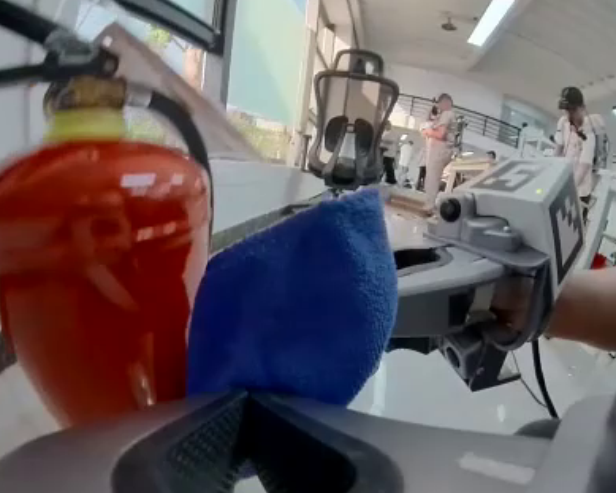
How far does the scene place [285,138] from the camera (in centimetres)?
244.5

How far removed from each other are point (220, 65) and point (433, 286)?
4.805 ft

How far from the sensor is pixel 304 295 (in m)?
0.10

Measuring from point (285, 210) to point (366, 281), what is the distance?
1.80 m

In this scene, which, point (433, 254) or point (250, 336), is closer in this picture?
point (250, 336)

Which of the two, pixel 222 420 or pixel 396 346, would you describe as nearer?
pixel 222 420

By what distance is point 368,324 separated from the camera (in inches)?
4.12

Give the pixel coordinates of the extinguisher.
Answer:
(91, 270)

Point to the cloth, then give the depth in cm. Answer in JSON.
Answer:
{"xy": [296, 298], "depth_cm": 10.2}

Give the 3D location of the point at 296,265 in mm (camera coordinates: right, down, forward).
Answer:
(-5, 8, 104)

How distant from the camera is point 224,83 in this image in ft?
3.72

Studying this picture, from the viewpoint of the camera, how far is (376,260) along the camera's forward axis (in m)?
0.11

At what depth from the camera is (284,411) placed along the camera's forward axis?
0.253ft

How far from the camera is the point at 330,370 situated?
0.10 m

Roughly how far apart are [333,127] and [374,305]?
1.65 meters

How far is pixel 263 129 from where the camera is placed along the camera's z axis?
6.354ft

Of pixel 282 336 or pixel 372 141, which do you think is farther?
pixel 372 141

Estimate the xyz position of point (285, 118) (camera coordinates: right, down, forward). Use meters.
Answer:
(-0.177, -1.314, 2.334)

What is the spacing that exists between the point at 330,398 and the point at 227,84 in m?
1.50
